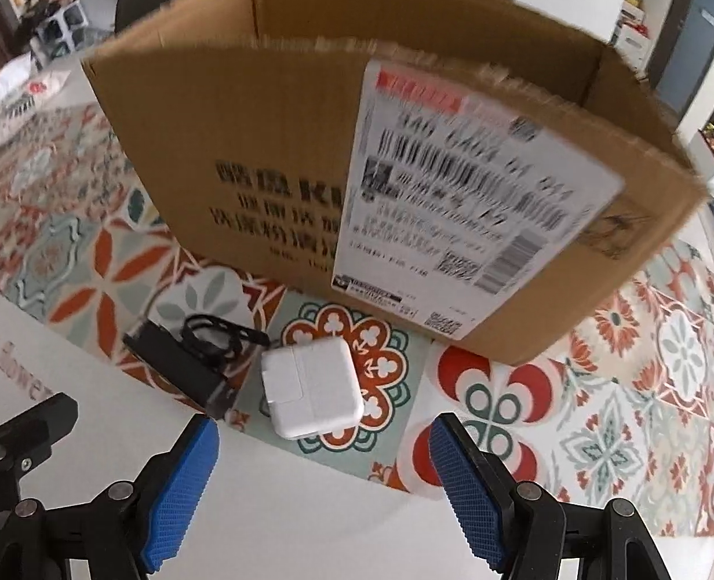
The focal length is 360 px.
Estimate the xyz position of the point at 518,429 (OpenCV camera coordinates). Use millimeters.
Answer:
(95, 77, 180)

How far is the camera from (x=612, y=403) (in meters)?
0.186

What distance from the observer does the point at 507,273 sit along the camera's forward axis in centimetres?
12.9

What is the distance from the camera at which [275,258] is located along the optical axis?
7.33 inches

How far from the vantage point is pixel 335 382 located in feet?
0.534

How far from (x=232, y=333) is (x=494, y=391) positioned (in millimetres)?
154

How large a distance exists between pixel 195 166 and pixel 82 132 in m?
0.368

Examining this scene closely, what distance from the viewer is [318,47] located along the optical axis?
0.080 metres

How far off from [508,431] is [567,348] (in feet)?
0.237

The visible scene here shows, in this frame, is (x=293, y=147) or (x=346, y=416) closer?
(x=293, y=147)

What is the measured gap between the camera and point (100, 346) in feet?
0.640

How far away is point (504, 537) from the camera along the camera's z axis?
0.061m

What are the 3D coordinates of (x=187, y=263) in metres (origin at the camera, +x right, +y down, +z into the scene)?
(-0.116, -0.020, 0.227)

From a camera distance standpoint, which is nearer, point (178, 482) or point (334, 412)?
point (178, 482)

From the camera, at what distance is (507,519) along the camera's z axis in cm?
6.5

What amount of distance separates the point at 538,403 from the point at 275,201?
0.181 metres

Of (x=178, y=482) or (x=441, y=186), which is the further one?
(x=441, y=186)
